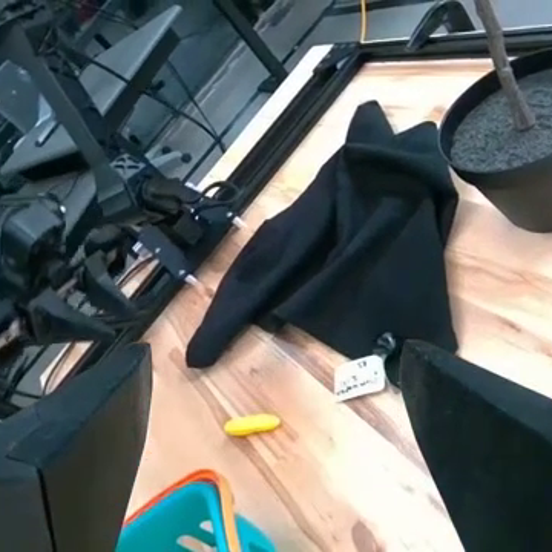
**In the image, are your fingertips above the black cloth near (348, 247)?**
no

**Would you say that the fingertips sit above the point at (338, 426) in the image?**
yes

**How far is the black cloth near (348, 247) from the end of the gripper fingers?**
399 millimetres

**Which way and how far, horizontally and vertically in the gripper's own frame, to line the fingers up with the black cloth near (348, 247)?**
102 millimetres right, then 90 millimetres down

